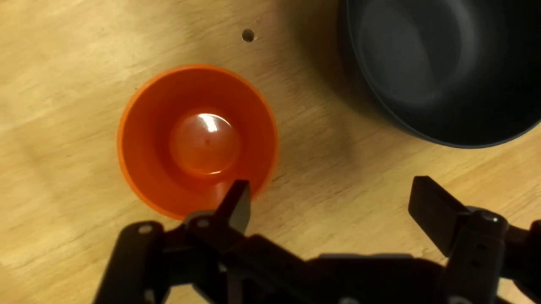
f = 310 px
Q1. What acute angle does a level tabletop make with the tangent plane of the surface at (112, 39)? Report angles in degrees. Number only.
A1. 0

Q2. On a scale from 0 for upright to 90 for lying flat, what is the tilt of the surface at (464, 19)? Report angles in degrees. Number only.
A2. 73

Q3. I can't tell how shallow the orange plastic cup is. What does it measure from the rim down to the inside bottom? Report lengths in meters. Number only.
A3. 0.044

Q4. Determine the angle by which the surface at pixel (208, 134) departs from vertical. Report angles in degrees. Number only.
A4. 88

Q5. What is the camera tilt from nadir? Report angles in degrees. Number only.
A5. 9

